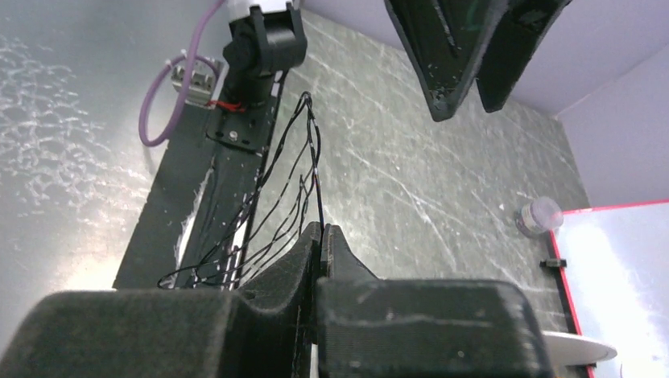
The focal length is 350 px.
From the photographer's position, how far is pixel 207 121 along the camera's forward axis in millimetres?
476

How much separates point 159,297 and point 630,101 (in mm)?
998

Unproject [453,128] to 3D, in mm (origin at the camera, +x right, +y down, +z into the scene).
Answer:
(238, -121, 693)

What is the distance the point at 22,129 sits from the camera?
0.385 meters

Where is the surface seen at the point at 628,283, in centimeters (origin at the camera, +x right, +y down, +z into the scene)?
(46.5, 15.0, 54.1)

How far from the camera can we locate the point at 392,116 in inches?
25.14

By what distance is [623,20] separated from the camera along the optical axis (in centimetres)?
67.9

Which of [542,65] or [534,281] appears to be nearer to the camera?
[534,281]

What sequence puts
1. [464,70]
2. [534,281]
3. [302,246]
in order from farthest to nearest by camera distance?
[534,281] > [464,70] > [302,246]

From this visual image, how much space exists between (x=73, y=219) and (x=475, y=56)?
1.328 ft

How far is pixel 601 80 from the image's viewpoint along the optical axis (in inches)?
31.73

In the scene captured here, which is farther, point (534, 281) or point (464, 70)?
point (534, 281)

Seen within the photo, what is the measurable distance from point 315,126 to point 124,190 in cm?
27.8

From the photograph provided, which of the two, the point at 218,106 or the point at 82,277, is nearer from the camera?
the point at 82,277

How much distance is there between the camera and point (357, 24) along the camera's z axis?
719 millimetres

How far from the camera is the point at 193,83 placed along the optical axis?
491 millimetres

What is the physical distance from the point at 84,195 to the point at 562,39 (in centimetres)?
88.8

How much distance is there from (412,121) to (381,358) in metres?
0.656

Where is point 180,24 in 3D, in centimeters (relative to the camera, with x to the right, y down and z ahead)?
(-23.8, -25.4, 53.8)

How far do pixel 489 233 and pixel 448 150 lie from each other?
0.168 metres

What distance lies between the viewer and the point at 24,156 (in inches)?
14.71

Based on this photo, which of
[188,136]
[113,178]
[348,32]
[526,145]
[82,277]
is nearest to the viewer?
[82,277]

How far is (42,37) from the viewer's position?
1.454ft
